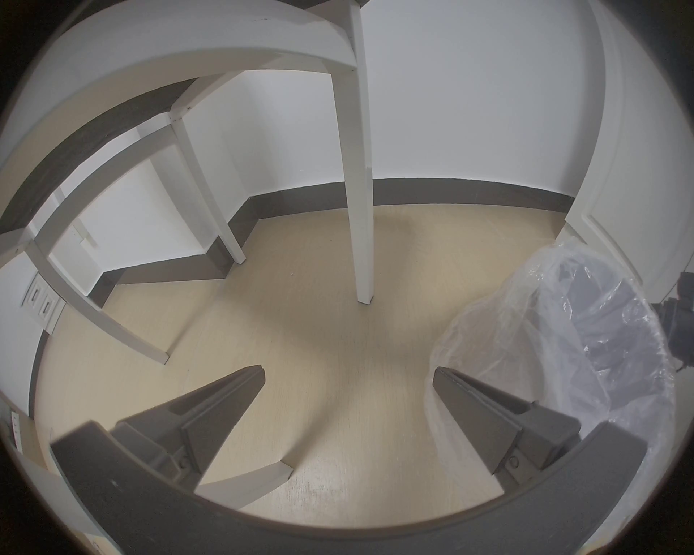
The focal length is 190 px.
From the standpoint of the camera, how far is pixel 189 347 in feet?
1.083

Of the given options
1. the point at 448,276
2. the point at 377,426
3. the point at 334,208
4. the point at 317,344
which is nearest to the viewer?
the point at 377,426

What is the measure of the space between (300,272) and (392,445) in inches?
15.22

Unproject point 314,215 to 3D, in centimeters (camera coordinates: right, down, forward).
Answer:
(-10.8, -20.9, 60.4)

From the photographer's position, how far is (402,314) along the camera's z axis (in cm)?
34.3

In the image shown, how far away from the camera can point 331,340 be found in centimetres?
32.6

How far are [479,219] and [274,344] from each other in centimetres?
68.5

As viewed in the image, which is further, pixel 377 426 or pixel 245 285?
pixel 245 285

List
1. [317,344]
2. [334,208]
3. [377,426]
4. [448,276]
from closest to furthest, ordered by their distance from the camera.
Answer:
[377,426], [317,344], [448,276], [334,208]

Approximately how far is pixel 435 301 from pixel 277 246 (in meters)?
0.436

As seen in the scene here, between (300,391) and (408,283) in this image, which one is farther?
(408,283)

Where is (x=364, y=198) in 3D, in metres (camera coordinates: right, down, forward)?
(0.020, -0.090, 0.204)

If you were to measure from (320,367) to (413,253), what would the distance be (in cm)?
33.3

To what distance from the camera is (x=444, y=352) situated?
28.1 cm

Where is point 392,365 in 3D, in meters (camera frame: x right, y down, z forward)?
(0.076, 0.144, 0.286)

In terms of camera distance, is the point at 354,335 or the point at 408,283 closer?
the point at 354,335

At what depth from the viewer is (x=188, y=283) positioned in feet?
1.513

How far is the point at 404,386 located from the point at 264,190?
0.661 metres

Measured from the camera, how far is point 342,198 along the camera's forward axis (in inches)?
23.21

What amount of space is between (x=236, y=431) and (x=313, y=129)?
69.7 centimetres

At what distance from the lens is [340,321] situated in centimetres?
34.9

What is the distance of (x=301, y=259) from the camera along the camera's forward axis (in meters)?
0.472

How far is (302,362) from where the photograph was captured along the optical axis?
304 millimetres
